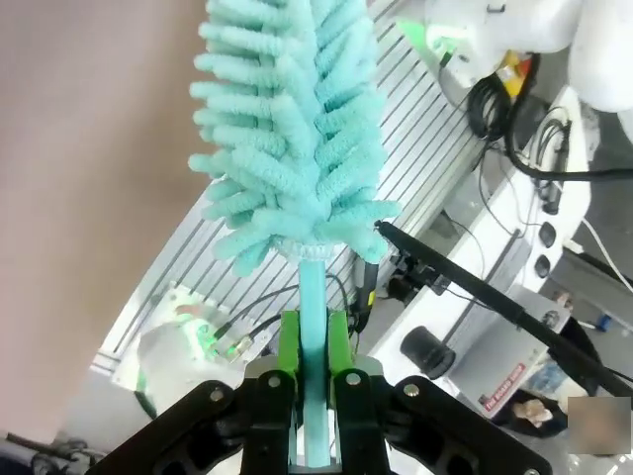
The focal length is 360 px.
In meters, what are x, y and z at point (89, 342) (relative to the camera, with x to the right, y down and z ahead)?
(-0.280, 0.124, 0.387)

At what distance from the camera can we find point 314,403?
131 mm

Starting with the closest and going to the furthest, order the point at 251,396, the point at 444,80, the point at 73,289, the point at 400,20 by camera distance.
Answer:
the point at 251,396 → the point at 73,289 → the point at 400,20 → the point at 444,80

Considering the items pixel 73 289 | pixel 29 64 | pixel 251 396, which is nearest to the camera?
pixel 251 396

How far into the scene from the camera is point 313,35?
10.6cm

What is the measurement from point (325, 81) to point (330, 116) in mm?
12

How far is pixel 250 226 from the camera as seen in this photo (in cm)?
12.5

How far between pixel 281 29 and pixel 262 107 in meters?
0.03

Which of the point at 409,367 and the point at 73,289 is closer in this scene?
the point at 73,289

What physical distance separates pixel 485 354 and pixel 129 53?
40.38 inches

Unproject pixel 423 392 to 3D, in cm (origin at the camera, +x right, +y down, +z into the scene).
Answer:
(3.6, 4.6, 10.2)

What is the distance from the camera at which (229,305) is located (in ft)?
2.11

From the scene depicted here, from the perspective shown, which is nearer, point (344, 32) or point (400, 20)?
point (344, 32)

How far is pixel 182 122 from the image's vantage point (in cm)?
33.3

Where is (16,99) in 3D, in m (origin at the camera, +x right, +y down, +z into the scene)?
(-0.269, -0.134, 0.229)

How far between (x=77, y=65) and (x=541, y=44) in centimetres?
63.2

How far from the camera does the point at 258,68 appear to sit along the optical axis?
4.32 inches

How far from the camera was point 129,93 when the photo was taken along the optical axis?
0.29 m

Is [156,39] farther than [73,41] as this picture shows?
Yes

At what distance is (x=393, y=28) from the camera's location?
20.97 inches

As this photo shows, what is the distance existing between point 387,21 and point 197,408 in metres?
0.63

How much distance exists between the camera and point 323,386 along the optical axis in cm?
13.3

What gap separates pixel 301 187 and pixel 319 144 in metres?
0.02
